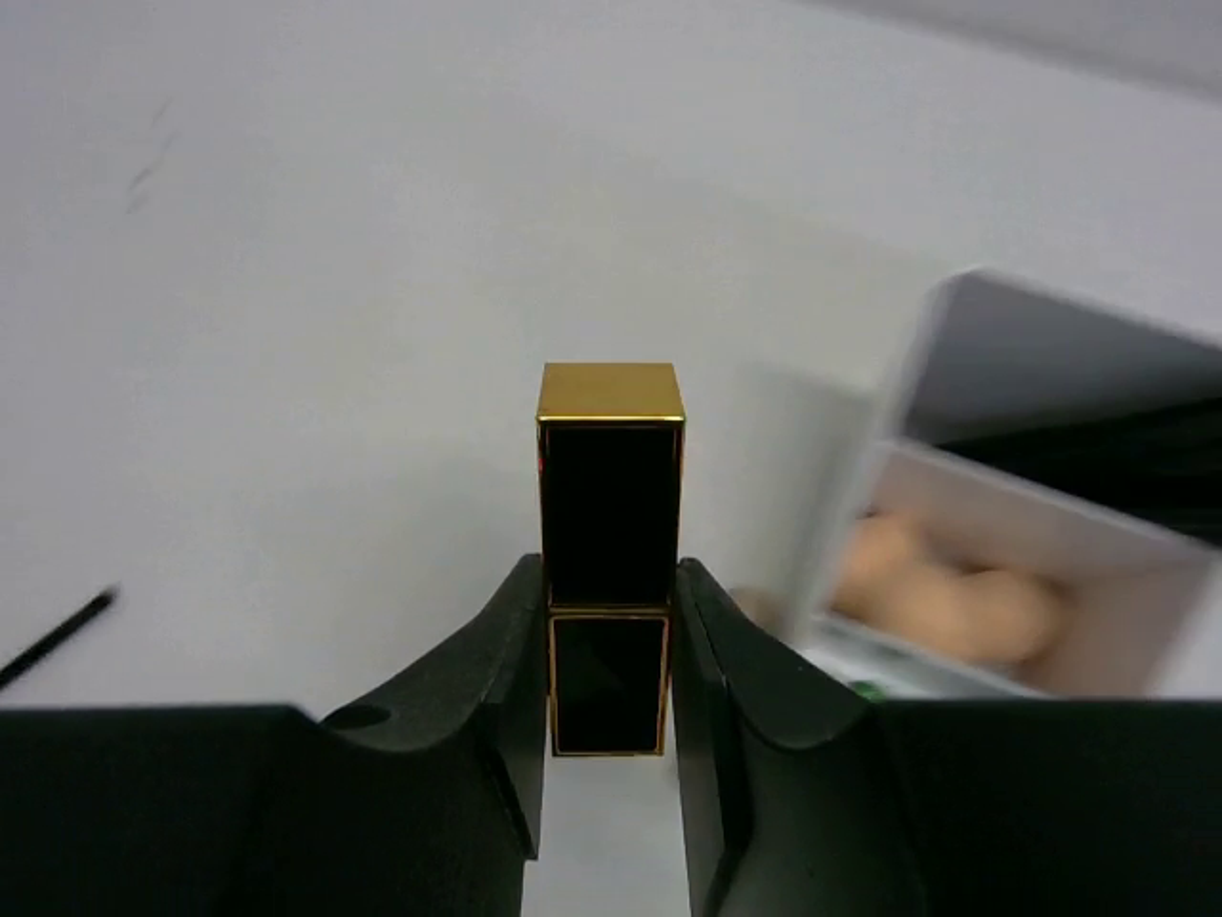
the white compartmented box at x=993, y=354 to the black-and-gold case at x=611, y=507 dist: 6.5 inches
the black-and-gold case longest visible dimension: 2.9 inches
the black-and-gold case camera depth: 4.8 inches
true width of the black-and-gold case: 0.9 inches
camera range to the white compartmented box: 9.1 inches
